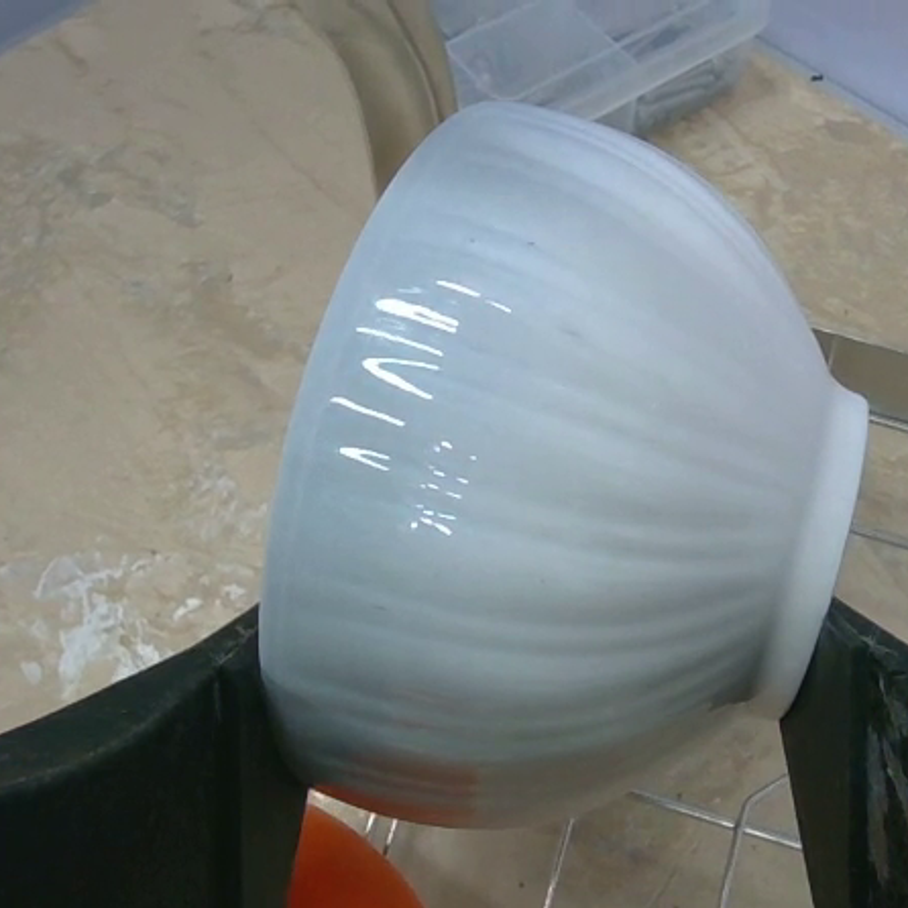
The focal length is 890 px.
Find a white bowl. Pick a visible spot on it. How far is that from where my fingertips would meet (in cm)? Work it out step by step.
Where the fingertips would meet: pixel (550, 593), depth ≈ 15.0 cm
White bowl: pixel (577, 436), depth ≈ 9.5 cm
Forward = object depth - fingertip depth = 9.5 - 15.0 = -5.5 cm
Right of the fingertips ≈ 0.3 cm
Down from the fingertips ≈ -2.2 cm
Total distance = sqrt(forward^2 + right^2 + down^2) = sqrt((-5.5)^2 + 0.3^2 + (-2.2)^2) = 5.9 cm
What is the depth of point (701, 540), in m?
0.101
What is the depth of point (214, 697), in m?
0.096
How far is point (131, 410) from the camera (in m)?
0.291
